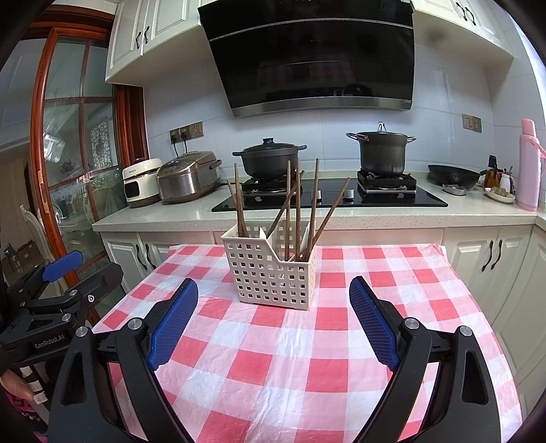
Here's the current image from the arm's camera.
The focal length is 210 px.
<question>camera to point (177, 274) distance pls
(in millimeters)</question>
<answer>Roughly 524 millimeters</answer>
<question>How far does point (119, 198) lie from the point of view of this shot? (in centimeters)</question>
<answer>Roughly 127.6 centimeters</answer>
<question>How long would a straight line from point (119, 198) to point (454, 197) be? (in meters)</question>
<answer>Roughly 1.989 meters</answer>
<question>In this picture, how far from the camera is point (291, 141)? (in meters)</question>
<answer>Roughly 1.053 meters</answer>
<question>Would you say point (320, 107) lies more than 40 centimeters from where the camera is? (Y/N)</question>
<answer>Y</answer>
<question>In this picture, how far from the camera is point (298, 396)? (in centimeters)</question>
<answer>Roughly 20.5 centimeters</answer>
